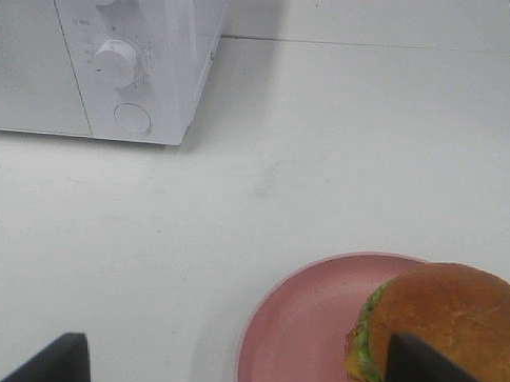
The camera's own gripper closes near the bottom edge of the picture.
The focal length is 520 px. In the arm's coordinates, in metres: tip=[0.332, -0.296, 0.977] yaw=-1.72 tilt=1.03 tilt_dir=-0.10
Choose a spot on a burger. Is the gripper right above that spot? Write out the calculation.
Burger: pixel (456, 332)
Spot straight below the gripper: below the picture
Gap right in the picture ≈ 0.111 m
Gap up in the picture ≈ 0.083 m
Picture right, in the arm's axes = (cos(yaw), sin(yaw)) = (cos(-1.72), sin(-1.72)) = (-0.149, -0.989)
Picture up, in the arm's axes = (-sin(yaw), cos(yaw)) = (0.989, -0.149)
Move = gap right × picture right + gap up × picture up = 0.111 × (-0.149, -0.989) + 0.083 × (0.989, -0.149) = (0.066, -0.122) m
New position = tip + move = (0.332, -0.296) + (0.066, -0.122) = (0.398, -0.418) m
Distance to move = √(0.066² + (-0.122)²) = 0.139 m
Lined up (within 0.02 m)? 0.139 ≥ 0.02, so no
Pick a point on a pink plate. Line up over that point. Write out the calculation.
Pink plate: pixel (297, 369)
Spot straight below the gripper: below the picture
Gap right in the picture ≈ 0.030 m
Gap up in the picture ≈ 0.103 m
Picture right, in the arm's axes = (cos(yaw), sin(yaw)) = (cos(-1.72), sin(-1.72)) = (-0.149, -0.989)
Picture up, in the arm's axes = (-sin(yaw), cos(yaw)) = (0.989, -0.149)
Move = gap right × picture right + gap up × picture up = 0.030 × (-0.149, -0.989) + 0.103 × (0.989, -0.149) = (0.097, -0.045) m
New position = tip + move = (0.332, -0.296) + (0.097, -0.045) = (0.429, -0.341) m
Distance to move = √(0.097² + (-0.045)²) = 0.107 m
Lined up to begin with (within 0.02 m)? 0.107 ≥ 0.02, so no
